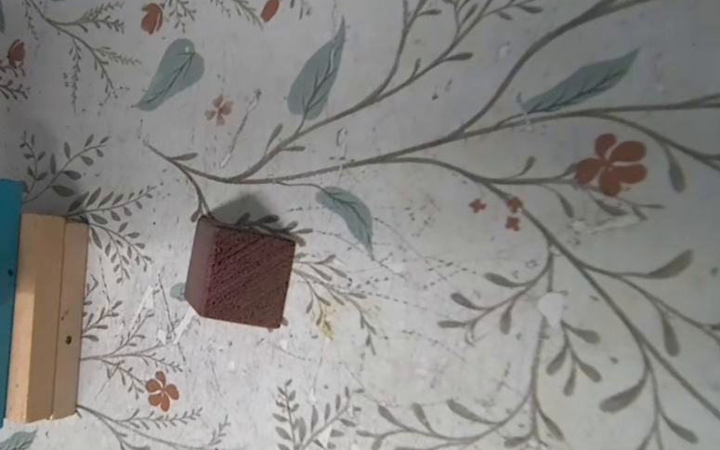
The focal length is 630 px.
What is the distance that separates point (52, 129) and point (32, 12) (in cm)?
5.3

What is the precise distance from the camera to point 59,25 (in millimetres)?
254

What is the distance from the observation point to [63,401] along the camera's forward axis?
0.23m

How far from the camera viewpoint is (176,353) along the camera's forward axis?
22.7cm

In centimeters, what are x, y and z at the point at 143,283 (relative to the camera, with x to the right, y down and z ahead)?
(-8.6, 2.2, 23.3)

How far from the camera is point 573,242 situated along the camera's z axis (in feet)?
0.63

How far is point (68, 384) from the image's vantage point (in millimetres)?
233

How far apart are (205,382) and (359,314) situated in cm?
6.3

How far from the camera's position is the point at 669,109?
0.612ft

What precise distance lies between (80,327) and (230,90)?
110 millimetres

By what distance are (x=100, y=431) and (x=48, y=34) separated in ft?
0.53

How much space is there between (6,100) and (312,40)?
152 millimetres

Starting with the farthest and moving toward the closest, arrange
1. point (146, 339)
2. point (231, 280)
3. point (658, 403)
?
point (146, 339) → point (231, 280) → point (658, 403)

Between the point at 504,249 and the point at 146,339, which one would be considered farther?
the point at 146,339

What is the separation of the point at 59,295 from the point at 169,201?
5.6 centimetres

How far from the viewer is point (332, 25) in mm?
216

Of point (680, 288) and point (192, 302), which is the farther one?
point (192, 302)

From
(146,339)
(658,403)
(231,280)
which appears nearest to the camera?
(658,403)

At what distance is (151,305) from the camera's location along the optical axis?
0.23 m

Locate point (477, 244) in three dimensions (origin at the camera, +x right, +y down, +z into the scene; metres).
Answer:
(0.032, 0.006, 0.198)

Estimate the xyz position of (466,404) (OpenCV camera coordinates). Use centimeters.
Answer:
(2.9, 5.0, 19.6)

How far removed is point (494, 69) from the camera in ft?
0.66

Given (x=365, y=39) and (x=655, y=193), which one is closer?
(x=655, y=193)
